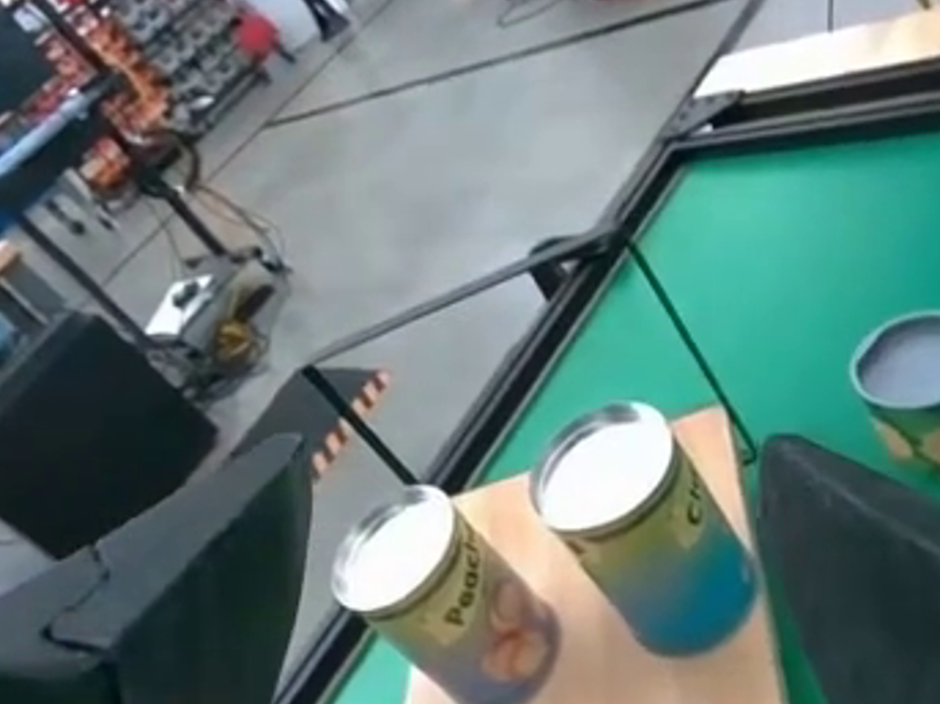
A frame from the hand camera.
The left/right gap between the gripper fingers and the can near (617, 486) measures 5 centimetres to the right.
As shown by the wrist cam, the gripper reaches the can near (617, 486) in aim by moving down.
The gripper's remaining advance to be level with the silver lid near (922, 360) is 30 centimetres.
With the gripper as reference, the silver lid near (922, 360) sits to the right.
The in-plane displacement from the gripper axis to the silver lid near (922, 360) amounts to 22 centimetres to the right and 11 centimetres down.
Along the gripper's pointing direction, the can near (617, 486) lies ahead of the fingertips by 22 centimetres.
